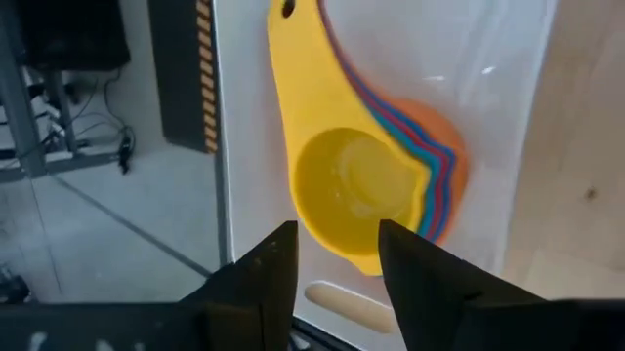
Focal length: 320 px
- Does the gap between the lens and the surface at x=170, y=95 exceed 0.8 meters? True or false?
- true
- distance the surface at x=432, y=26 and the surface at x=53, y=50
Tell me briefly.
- Approximately 2.11 meters.
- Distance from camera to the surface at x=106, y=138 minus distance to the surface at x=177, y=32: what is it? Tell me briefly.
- Looks like 0.73 meters.
